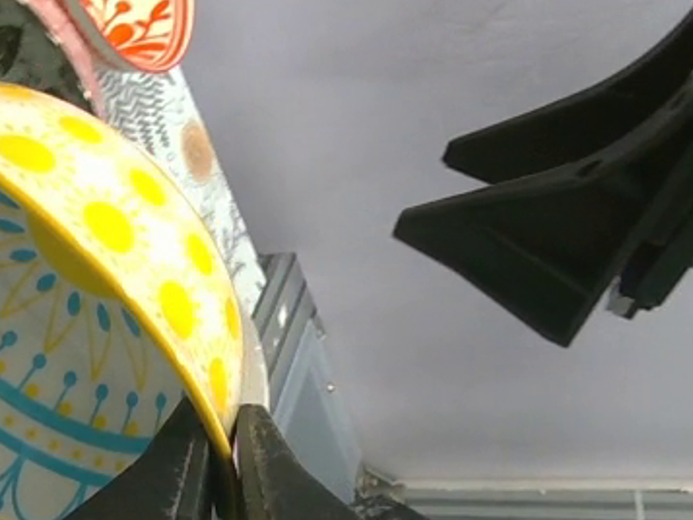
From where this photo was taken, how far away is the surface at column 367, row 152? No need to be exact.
From the viewpoint of this photo, the surface at column 367, row 152 is 559 mm away.
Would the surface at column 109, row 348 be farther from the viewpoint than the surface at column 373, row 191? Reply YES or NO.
NO
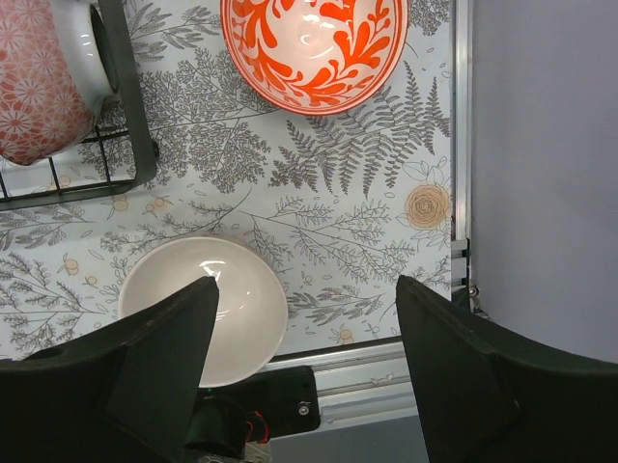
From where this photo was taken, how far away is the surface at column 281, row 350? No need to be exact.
From the viewpoint of this photo, the surface at column 281, row 350 is 352 mm away.
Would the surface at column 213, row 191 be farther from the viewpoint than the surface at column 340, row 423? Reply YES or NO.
NO
